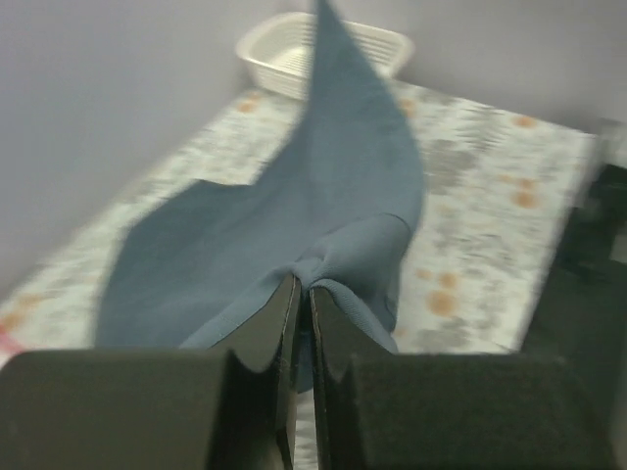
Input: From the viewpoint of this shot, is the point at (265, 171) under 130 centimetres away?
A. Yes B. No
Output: A
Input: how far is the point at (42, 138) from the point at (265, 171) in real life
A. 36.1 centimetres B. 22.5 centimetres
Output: A
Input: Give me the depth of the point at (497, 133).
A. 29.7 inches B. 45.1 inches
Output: A
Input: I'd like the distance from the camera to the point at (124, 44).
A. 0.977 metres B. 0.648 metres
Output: B
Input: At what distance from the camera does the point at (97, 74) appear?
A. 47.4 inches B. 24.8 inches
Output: B
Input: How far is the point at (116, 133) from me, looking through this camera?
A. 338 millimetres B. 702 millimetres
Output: B
